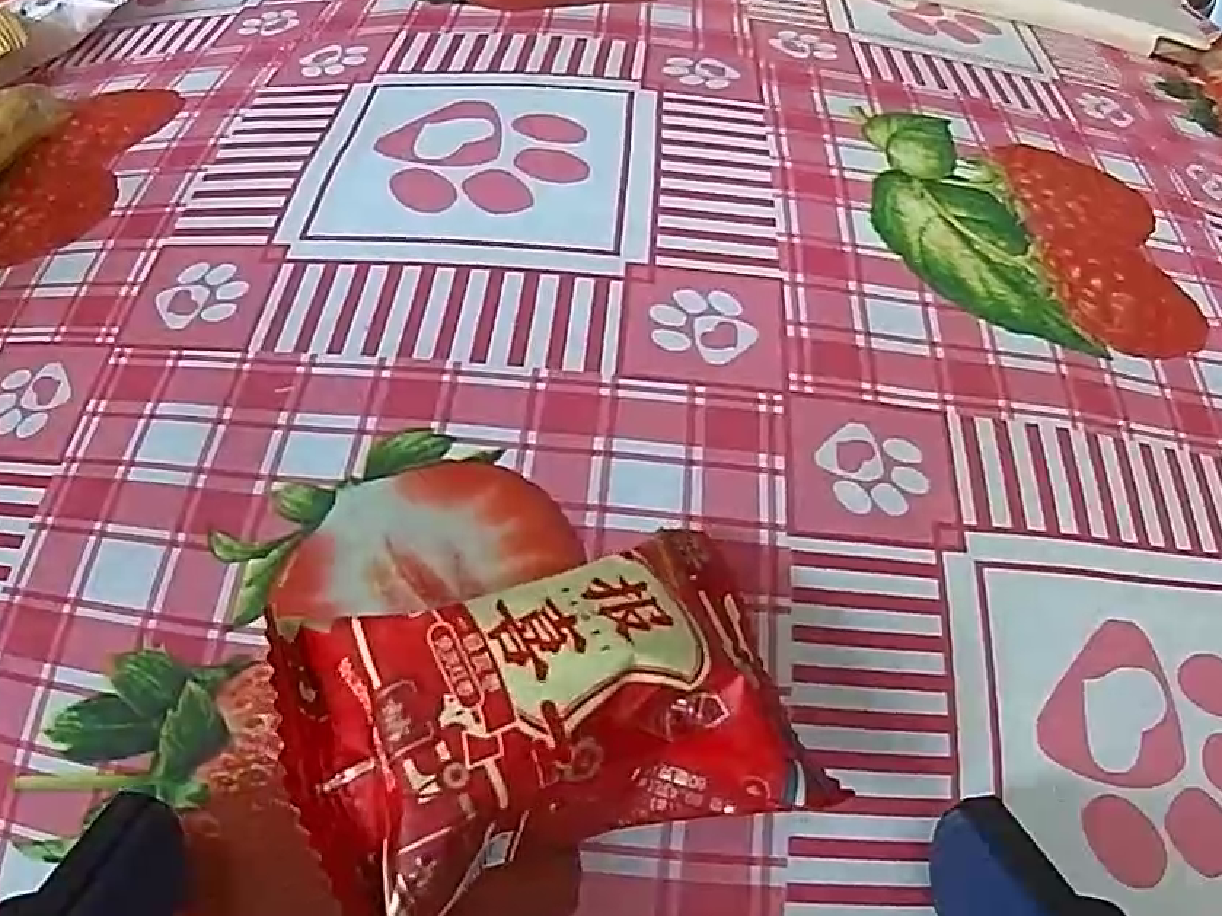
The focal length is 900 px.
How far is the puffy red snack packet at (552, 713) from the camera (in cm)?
10.4
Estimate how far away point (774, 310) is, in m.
0.160
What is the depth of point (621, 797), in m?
0.101
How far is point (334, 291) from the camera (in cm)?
16.3
